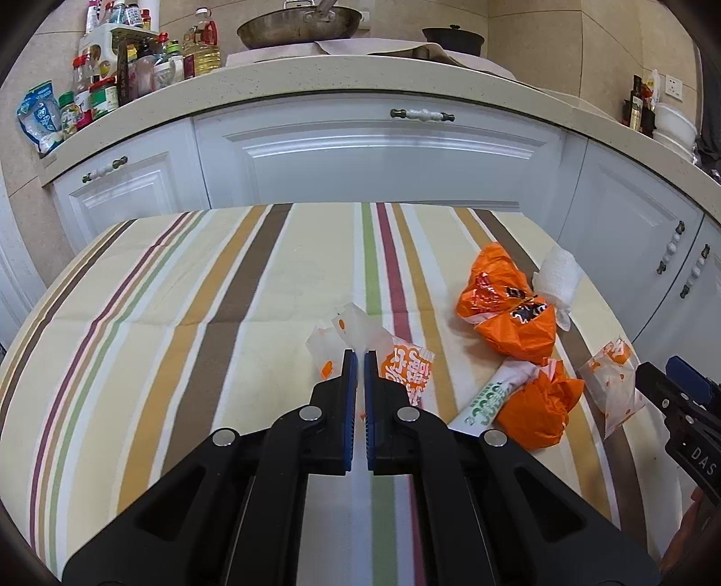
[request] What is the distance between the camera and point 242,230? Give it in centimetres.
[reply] 31.8
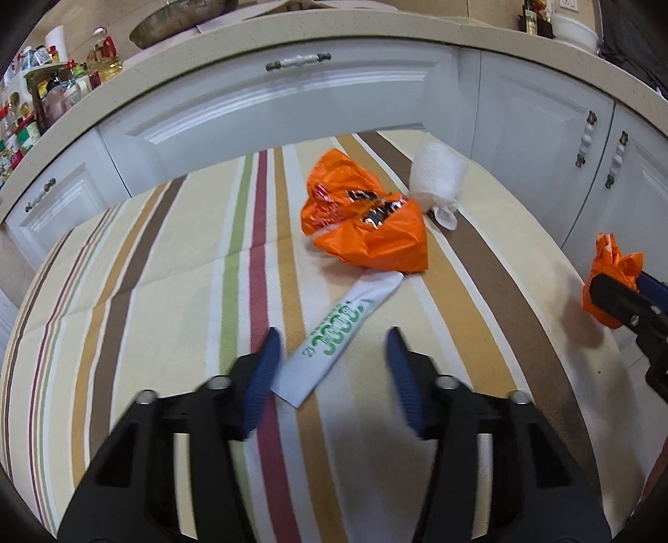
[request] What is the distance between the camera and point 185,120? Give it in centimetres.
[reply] 34.7
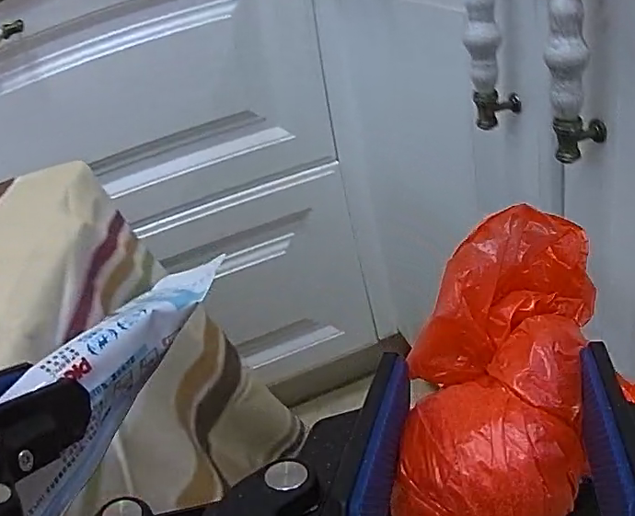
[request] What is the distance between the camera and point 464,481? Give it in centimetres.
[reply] 9.4
